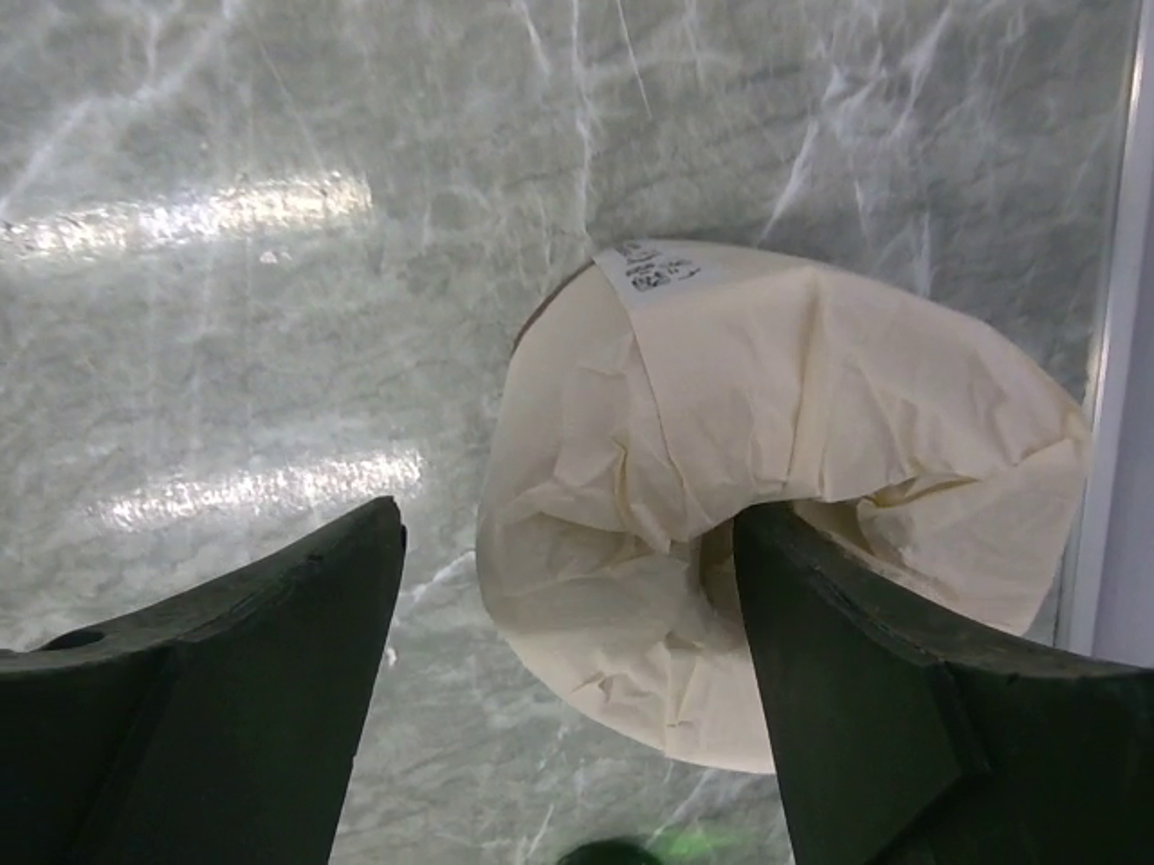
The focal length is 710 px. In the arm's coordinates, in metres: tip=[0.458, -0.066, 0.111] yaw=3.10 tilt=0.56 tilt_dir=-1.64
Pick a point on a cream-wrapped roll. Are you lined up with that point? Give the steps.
Cream-wrapped roll: pixel (698, 382)
Spot straight below the gripper: (565, 516)
Gap right in the picture ≈ 0.023 m
Gap up in the picture ≈ 0.035 m
Picture right, in the arm's axes = (cos(yaw), sin(yaw)) = (cos(3.10), sin(3.10)) = (-0.999, 0.042)
Picture up, in the arm's axes = (-sin(yaw), cos(yaw)) = (-0.042, -0.999)
Move = gap right × picture right + gap up × picture up = 0.023 × (-0.999, 0.042) + 0.035 × (-0.042, -0.999) = (-0.024, -0.034) m
New position = tip + move = (0.458, -0.066) + (-0.024, -0.034) = (0.434, -0.100) m
Distance to move = √((-0.024)² + (-0.034)²) = 0.042 m
Lined up (within 0.02 m)? 0.042 ≥ 0.02, so no
